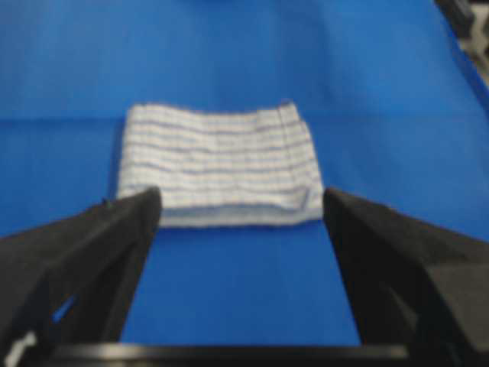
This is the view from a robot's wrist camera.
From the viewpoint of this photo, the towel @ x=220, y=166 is 477 millimeters away.
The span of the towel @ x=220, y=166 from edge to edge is 192 millimeters.
